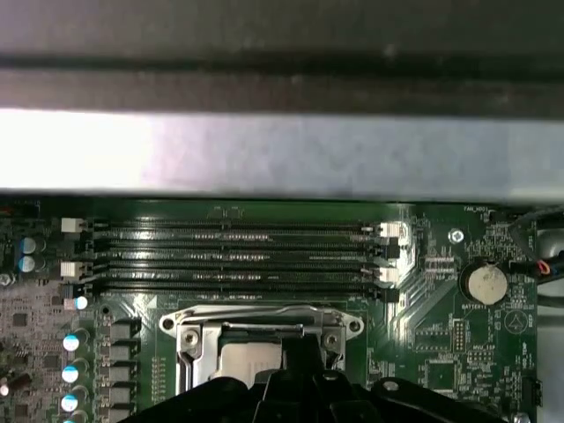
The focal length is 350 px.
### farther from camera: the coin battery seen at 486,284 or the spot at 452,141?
coin battery seen at 486,284

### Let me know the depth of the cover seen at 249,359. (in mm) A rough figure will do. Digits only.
168

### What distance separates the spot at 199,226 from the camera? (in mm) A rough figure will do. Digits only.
175

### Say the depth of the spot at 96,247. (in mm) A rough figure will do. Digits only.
170

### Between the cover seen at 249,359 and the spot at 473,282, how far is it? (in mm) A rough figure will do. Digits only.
117

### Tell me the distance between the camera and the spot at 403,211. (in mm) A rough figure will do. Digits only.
179

